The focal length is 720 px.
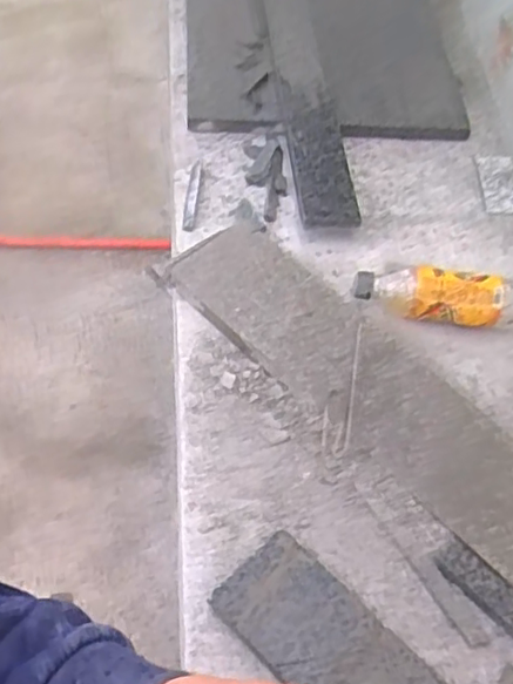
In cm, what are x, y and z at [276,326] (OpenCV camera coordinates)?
(2.0, -1.5, 75.7)

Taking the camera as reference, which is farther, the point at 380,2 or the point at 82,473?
the point at 82,473

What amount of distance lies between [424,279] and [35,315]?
3.609 ft

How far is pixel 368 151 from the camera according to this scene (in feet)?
3.13

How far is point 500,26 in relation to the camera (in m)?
1.02

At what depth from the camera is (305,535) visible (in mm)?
645

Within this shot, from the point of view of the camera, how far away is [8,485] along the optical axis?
1.44 meters

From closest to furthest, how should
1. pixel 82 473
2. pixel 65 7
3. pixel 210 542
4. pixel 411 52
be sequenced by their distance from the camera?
pixel 210 542, pixel 411 52, pixel 82 473, pixel 65 7

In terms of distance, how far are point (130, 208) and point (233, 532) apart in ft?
4.28

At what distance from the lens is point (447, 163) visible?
960 mm

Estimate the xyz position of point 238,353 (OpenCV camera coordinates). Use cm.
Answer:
(-1.9, 1.3, 74.6)

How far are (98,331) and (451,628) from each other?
3.867ft

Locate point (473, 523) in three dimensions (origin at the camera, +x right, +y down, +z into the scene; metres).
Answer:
(0.194, 0.164, 0.649)

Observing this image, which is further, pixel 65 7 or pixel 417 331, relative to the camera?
pixel 65 7

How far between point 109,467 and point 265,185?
786 millimetres

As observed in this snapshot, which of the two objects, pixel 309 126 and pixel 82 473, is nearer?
pixel 309 126

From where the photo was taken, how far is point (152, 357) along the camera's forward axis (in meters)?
1.60

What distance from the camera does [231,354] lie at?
2.448 feet

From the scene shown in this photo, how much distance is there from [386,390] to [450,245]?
24.2cm

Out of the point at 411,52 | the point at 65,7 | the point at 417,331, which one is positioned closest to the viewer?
the point at 417,331

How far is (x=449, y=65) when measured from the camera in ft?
3.41

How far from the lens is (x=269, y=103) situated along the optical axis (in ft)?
3.15

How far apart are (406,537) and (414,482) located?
0.172ft
